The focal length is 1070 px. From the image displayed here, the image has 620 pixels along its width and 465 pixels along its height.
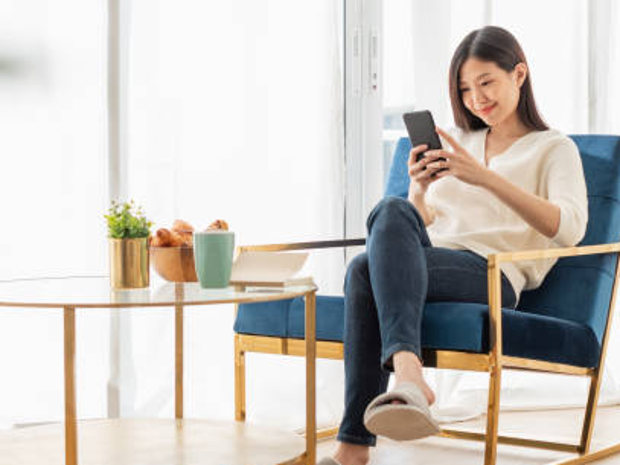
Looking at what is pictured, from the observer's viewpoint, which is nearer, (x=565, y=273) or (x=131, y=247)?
(x=131, y=247)

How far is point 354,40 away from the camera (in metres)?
3.52

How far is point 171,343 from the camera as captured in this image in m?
3.01

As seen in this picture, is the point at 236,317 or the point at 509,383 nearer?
the point at 236,317

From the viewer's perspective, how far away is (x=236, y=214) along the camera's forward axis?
3.16 m

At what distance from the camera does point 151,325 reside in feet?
9.81

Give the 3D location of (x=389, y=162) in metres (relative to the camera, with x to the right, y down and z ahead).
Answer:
(0.27, -0.24, 3.60)

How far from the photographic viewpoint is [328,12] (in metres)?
3.35

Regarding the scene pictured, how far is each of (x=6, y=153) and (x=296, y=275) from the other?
40.5 inches

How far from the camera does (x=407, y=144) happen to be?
2.90 metres

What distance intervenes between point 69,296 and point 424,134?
0.96 meters

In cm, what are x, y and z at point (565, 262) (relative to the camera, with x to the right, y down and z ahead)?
(60, 7, 255)

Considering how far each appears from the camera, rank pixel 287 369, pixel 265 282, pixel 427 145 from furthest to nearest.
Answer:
pixel 287 369 > pixel 427 145 > pixel 265 282

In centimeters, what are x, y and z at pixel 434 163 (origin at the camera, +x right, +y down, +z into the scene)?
(28, -15, 239)

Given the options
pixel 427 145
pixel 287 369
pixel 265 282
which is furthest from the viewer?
pixel 287 369

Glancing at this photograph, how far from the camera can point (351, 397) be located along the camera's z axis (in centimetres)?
215

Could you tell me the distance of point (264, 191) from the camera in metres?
3.22

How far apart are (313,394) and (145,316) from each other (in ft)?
3.43

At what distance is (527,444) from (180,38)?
1.45 m

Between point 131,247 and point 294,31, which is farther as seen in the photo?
point 294,31

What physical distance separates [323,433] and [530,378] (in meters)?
0.94

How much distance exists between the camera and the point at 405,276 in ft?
6.99

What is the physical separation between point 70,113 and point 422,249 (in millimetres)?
1114
